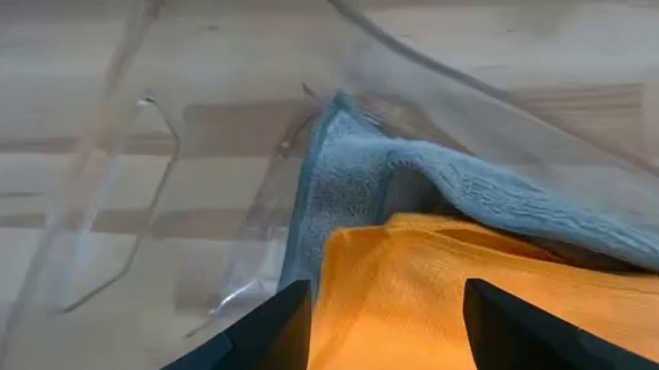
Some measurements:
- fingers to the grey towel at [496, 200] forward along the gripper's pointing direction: 0.060 m
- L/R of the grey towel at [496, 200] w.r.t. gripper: Right
